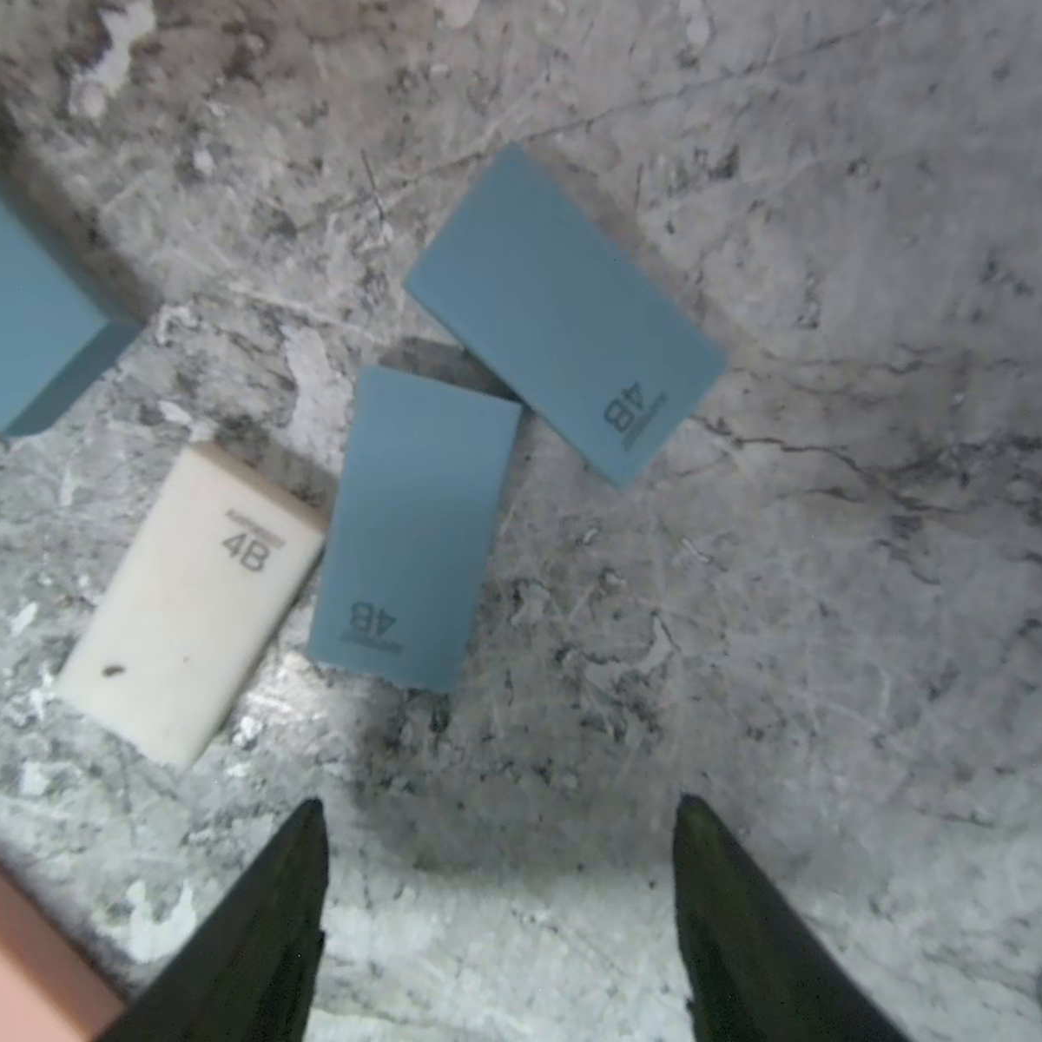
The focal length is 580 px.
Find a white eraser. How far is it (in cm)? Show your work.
Pixel: (225, 548)
Edges: (118, 734), (264, 479)
Span in the image = sqrt((264 - 118)^2 + (734 - 479)^2) = 294 px
True span ≈ 4.5 cm
Depth = focal length * true span / span in the image = 580 * 4.5 / 294 = 8.9 cm
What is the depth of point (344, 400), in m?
0.10
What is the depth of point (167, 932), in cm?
11.0
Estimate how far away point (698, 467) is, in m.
0.10
